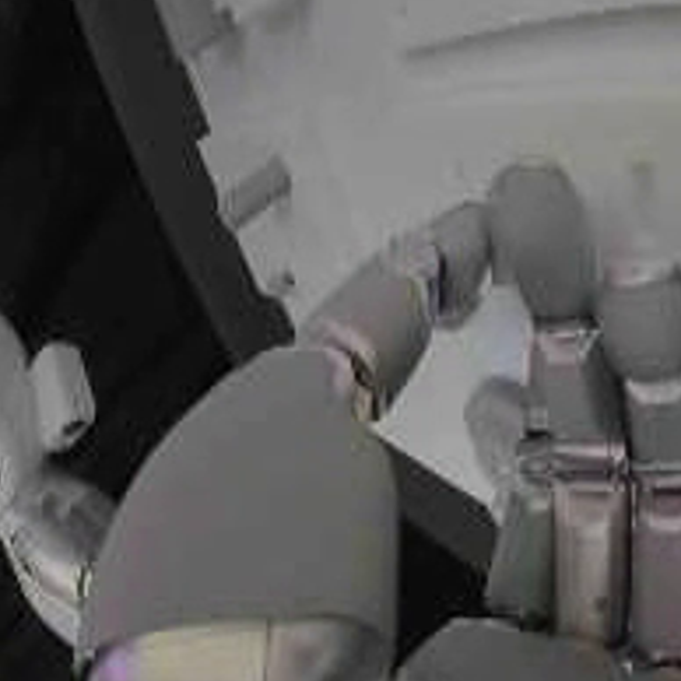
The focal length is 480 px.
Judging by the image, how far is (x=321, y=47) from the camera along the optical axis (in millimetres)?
186

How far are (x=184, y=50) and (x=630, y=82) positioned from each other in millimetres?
202

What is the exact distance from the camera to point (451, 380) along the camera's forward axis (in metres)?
0.242

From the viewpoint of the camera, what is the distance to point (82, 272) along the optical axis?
3.590 feet

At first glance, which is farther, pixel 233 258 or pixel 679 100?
pixel 233 258

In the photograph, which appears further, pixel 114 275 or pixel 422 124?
pixel 114 275

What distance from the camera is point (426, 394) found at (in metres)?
0.275

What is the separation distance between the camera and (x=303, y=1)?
0.181 m

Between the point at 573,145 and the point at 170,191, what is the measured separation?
20.01 inches

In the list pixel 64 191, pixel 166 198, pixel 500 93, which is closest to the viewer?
pixel 500 93

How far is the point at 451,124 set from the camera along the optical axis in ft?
0.477

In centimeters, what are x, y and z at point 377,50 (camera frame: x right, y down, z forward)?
(1.0, -8.4, 16.2)

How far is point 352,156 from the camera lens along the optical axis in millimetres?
205

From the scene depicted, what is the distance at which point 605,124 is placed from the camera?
0.331 ft

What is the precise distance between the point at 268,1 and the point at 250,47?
0.066 meters

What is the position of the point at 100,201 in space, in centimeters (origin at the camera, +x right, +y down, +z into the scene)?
(-56.2, -24.8, 103.9)

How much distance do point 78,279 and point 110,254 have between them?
0.091m

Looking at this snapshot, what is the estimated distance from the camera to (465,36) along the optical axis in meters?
0.122

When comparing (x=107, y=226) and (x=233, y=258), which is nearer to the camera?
(x=233, y=258)

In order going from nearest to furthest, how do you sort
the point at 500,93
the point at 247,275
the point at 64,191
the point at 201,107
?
the point at 500,93 < the point at 201,107 < the point at 247,275 < the point at 64,191

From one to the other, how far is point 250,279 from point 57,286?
855 millimetres

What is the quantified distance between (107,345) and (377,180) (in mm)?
1201

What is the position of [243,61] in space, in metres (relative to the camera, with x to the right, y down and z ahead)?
(-0.057, -0.118, 0.243)
